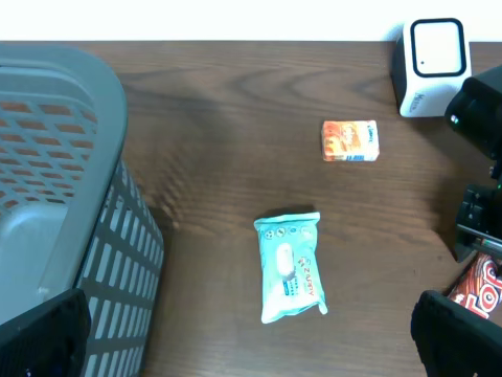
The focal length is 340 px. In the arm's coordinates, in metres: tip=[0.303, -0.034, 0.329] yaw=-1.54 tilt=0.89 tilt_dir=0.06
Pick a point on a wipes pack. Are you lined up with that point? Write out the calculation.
Wipes pack: pixel (293, 292)
Going straight down, the gripper lands at: (256, 338)
Gap right in the picture ≈ 0.043 m
Gap up in the picture ≈ 0.049 m
Picture right, in the arm's axes = (cos(yaw), sin(yaw)) = (cos(-1.54), sin(-1.54)) = (0.031, -1.000)
Picture up, in the arm's axes = (-sin(yaw), cos(yaw)) = (1.000, 0.031)
Move = gap right · picture right + gap up · picture up = 0.043 · (0.031, -1.000) + 0.049 · (1.000, 0.031) = (0.050, -0.041) m
New position = tip + move = (0.303, -0.034) + (0.050, -0.041) = (0.353, -0.075) m
Length of the move = √(0.050² + (-0.041)²) = 0.065 m
Lined up (within 0.02 m)? 0.065 ≥ 0.02, so no
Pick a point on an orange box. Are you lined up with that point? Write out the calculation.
Orange box: pixel (348, 135)
Going straight down, the gripper lands at: (256, 338)
Gap right in the picture ≈ 0.130 m
Gap up in the picture ≈ 0.261 m
Picture right, in the arm's axes = (cos(yaw), sin(yaw)) = (cos(-1.54), sin(-1.54)) = (0.031, -1.000)
Picture up, in the arm's axes = (-sin(yaw), cos(yaw)) = (1.000, 0.031)
Move = gap right · picture right + gap up · picture up = 0.130 · (0.031, -1.000) + 0.261 · (1.000, 0.031) = (0.265, -0.122) m
New position = tip + move = (0.303, -0.034) + (0.265, -0.122) = (0.568, -0.156) m
Length of the move = √(0.265² + (-0.122)²) = 0.292 m
Lined up (within 0.02 m)? 0.292 ≥ 0.02, so no
